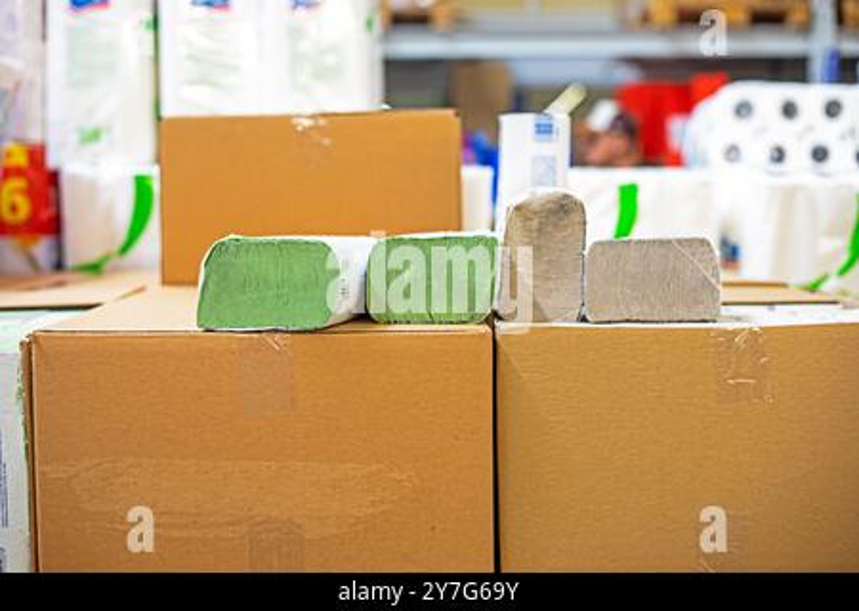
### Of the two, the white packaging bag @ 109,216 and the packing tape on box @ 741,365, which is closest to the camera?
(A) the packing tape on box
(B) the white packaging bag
(A) the packing tape on box

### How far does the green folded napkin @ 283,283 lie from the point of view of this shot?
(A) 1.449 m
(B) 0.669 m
(A) 1.449 m

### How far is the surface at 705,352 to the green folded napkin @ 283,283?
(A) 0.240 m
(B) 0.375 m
(B) 0.375 m

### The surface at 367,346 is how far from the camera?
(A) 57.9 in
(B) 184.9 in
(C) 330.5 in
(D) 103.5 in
(A) 57.9 in

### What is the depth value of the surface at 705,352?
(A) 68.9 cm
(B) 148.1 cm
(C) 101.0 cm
(B) 148.1 cm

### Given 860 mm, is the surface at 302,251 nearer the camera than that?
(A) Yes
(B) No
(B) No

